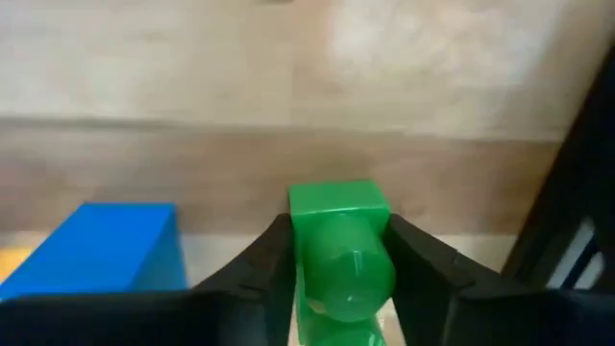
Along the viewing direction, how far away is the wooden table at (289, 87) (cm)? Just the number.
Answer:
9.9
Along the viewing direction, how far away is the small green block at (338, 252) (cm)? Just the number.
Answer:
8.4
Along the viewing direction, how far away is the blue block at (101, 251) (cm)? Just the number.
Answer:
8.8
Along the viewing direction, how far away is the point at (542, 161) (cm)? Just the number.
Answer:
12.8
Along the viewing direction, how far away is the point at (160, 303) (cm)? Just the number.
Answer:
3.5
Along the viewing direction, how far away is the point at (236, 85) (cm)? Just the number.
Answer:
9.7
